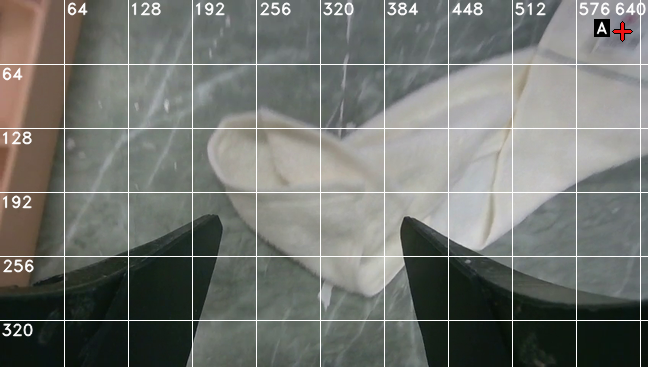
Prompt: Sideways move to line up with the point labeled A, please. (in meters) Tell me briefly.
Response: Best guess: 0.259 m right.

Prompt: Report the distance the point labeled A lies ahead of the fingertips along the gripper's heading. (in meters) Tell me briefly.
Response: Roughly 0.199 m ahead of the tips.

